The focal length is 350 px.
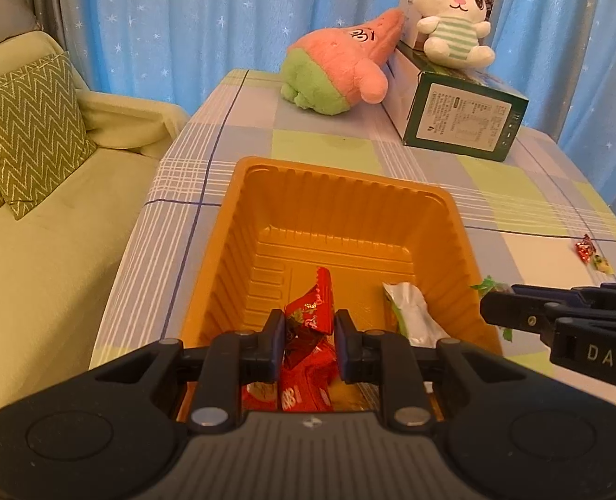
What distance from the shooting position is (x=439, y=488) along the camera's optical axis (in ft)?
0.138

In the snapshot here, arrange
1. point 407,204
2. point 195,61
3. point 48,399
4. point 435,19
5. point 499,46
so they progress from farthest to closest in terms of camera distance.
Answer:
point 195,61
point 499,46
point 435,19
point 407,204
point 48,399

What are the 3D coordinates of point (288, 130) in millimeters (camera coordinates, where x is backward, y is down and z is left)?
(-488, -175, 29)

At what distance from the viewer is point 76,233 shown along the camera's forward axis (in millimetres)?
728

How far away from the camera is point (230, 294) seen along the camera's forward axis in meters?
0.251

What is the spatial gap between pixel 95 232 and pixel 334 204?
0.689 meters

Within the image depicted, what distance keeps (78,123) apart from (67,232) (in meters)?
0.384

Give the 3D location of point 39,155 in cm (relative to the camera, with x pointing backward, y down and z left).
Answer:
(-73.2, -25.6, 75.9)

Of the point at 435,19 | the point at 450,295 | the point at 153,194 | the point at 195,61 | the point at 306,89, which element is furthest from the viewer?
the point at 195,61

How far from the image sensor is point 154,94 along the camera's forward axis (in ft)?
3.363

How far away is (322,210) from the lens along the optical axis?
0.339 metres

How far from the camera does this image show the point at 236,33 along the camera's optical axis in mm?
791

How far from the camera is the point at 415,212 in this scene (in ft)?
1.103

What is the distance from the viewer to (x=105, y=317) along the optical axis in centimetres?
25.9

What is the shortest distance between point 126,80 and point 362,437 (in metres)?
1.299

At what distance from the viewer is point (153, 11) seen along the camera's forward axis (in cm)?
79.5

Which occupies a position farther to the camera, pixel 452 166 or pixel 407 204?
pixel 452 166

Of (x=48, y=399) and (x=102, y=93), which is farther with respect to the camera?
(x=102, y=93)

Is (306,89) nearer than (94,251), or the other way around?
(306,89)

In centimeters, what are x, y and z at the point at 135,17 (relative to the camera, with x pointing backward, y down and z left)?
(-81.2, -72.8, 55.2)

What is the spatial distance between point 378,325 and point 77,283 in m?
0.680

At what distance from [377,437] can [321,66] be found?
1.729 feet

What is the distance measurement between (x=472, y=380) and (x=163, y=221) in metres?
0.332
